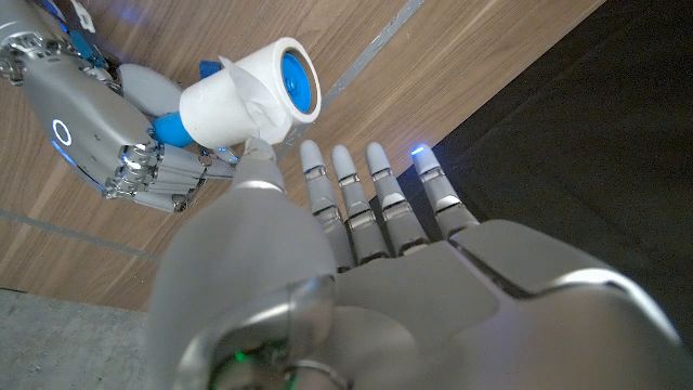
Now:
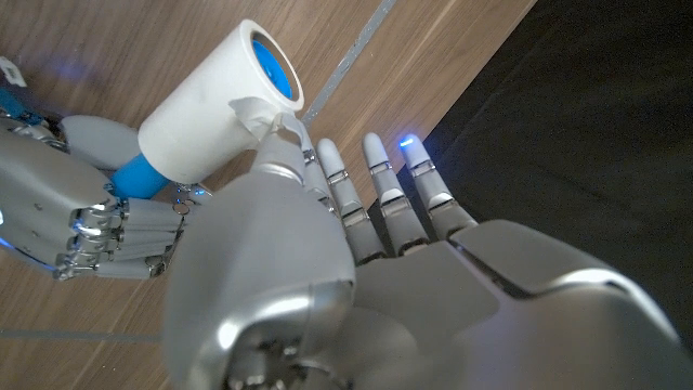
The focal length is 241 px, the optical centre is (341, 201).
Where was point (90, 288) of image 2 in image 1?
[129, 210]
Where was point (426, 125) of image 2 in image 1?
[452, 119]
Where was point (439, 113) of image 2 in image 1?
[471, 107]
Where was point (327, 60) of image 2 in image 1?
[361, 35]
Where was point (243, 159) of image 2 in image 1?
hidden
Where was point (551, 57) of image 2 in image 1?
[606, 66]
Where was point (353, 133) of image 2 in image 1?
[377, 114]
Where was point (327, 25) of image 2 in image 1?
out of view
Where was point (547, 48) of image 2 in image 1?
[605, 54]
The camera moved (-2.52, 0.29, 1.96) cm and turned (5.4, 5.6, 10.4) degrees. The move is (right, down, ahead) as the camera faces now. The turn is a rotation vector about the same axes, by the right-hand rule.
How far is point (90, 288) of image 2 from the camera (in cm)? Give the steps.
Same point in image 1: (129, 210)
Lens distortion: small, but non-square pixels can throw off triangulation
Estimated depth: about 40.1 cm
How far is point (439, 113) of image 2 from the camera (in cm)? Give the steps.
Same point in image 1: (471, 107)
Lens distortion: small, but non-square pixels can throw off triangulation
Estimated depth: about 53.9 cm
